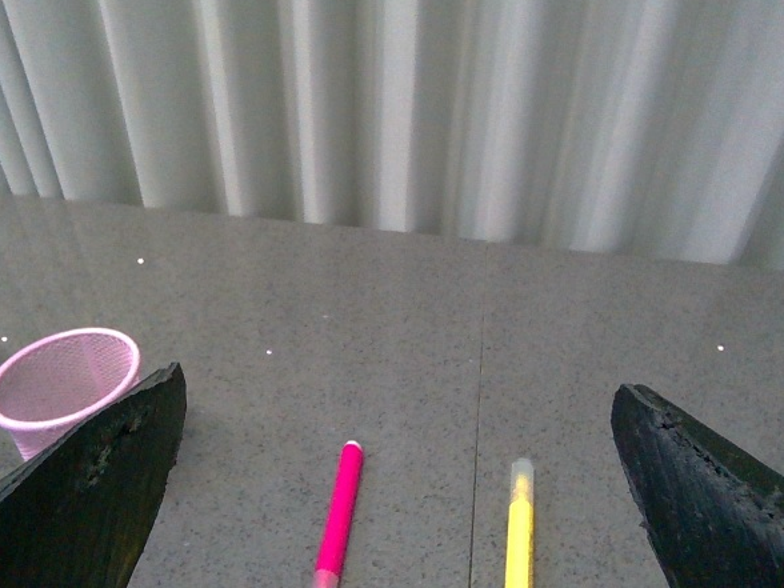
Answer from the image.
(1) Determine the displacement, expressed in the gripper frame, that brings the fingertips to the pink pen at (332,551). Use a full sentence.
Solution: I'd say 23 millimeters to the left, 230 millimeters down and 114 millimeters forward.
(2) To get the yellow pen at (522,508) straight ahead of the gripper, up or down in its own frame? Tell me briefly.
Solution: Move down.
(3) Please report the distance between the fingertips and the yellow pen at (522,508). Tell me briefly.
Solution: Roughly 284 millimeters.
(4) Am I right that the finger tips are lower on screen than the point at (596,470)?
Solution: No.
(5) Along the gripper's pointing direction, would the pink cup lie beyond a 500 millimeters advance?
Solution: no
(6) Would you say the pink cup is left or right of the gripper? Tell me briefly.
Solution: Left, as far as I can tell.
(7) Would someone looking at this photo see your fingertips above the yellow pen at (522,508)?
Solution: Yes.
